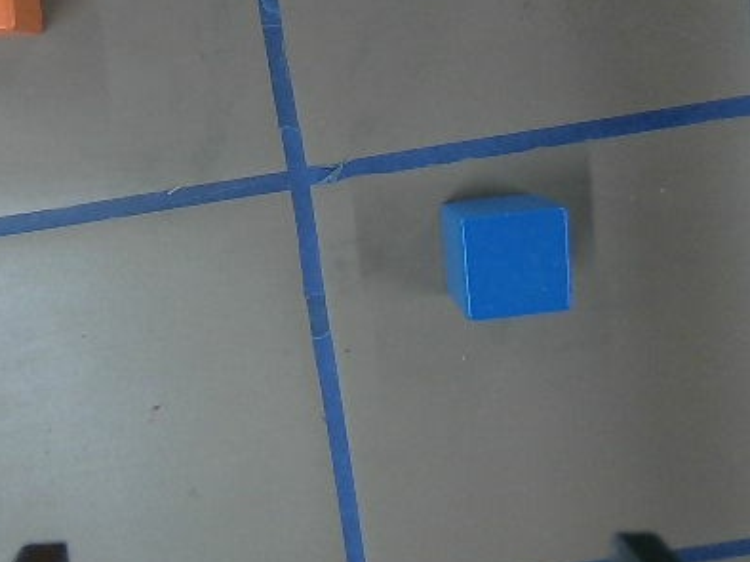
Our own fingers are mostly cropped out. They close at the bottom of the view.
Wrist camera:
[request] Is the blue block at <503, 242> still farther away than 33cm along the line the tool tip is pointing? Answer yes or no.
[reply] No.
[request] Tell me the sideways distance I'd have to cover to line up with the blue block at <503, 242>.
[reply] Right: 9.4cm.
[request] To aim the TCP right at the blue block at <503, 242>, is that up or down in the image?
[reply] Up.
